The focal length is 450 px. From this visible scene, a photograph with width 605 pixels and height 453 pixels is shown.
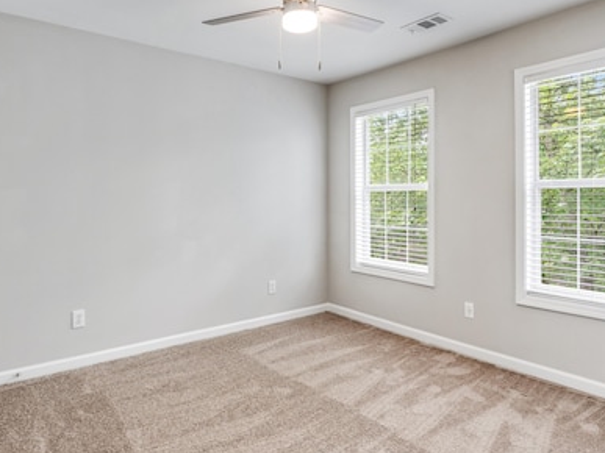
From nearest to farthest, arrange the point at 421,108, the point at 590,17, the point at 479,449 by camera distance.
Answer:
the point at 479,449 < the point at 590,17 < the point at 421,108

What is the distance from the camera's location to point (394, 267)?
4409mm

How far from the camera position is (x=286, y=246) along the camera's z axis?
4673mm

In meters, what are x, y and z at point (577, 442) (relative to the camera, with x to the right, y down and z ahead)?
(1.44, 1.13, 2.55)

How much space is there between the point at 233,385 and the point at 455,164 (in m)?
2.48

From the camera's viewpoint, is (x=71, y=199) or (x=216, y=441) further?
(x=71, y=199)

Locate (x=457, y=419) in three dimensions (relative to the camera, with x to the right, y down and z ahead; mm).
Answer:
(893, 1116, 2771)

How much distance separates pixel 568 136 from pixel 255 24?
233 centimetres

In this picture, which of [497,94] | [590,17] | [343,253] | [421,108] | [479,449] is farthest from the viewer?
[343,253]

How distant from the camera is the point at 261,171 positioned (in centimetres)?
441

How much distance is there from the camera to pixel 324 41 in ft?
11.6

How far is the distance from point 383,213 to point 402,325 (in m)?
1.09

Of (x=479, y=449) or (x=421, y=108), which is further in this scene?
(x=421, y=108)

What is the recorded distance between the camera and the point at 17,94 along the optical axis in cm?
295

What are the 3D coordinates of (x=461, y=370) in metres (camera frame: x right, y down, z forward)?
(1.17, 1.06, 3.49)

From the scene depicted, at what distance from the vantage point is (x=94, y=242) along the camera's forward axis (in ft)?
11.0

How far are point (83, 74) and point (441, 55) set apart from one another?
293cm

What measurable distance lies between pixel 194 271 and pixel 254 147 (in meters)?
1.31

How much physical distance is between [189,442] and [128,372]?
1.08 meters

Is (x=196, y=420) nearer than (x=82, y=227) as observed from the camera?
Yes

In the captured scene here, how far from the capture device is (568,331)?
3.22 metres

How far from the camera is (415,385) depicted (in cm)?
322

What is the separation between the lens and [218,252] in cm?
412
